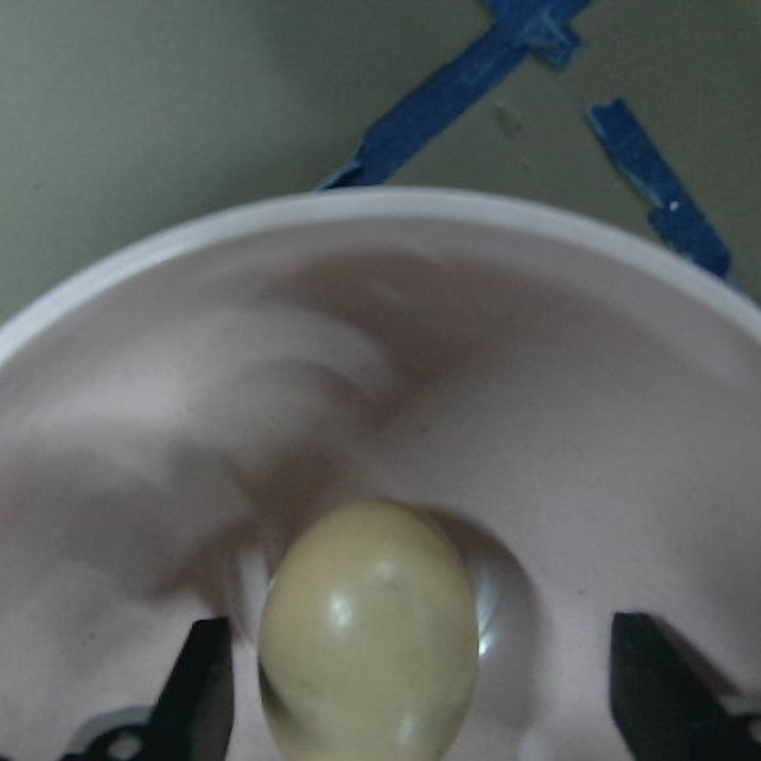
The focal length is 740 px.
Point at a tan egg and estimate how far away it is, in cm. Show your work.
Location: (370, 619)
Endpoints: (260, 630), (476, 630)
Apparent size = 476 − 260 = 216 px
Actual size ≈ 4.0 cm
Distance = focal length × actual size / apparent size = 740 × 4.0 / 216 = 13.7 cm
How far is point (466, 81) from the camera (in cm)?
14.9
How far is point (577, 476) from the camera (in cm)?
14.5
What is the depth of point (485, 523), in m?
0.157
